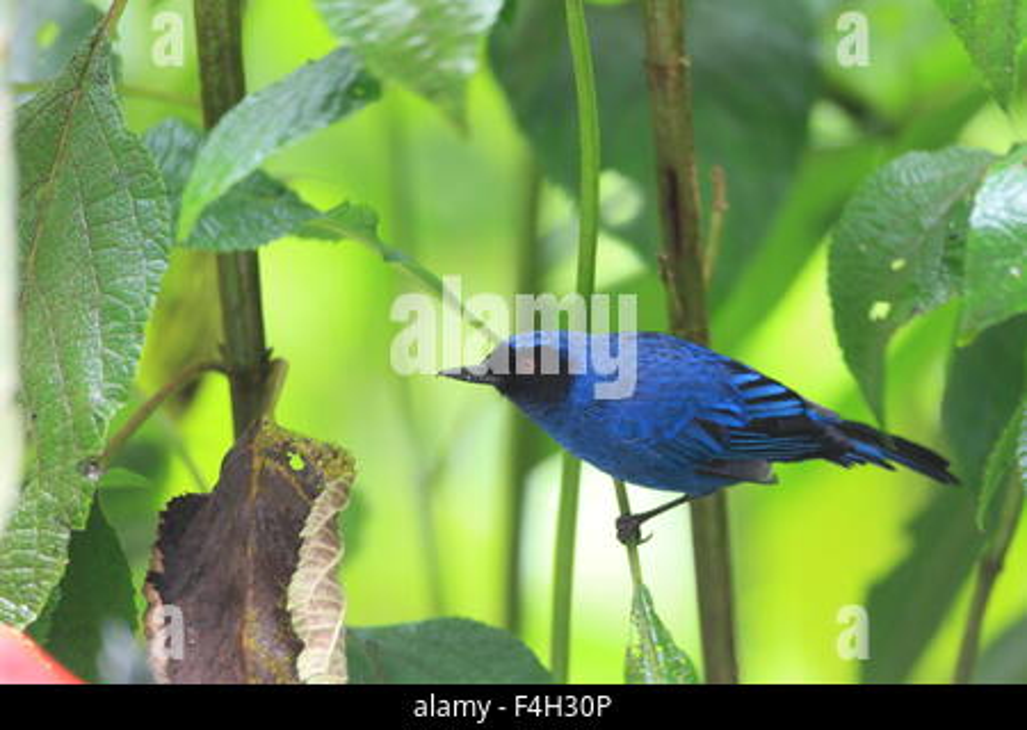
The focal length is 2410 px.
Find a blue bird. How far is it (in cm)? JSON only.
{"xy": [678, 414], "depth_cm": 58.4}
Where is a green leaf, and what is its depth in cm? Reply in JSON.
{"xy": [900, 254], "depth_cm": 67.1}
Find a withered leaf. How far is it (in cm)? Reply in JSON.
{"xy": [252, 569], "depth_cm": 64.0}
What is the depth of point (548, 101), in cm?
85.1
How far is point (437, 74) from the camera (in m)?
0.57
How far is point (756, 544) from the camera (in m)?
0.95
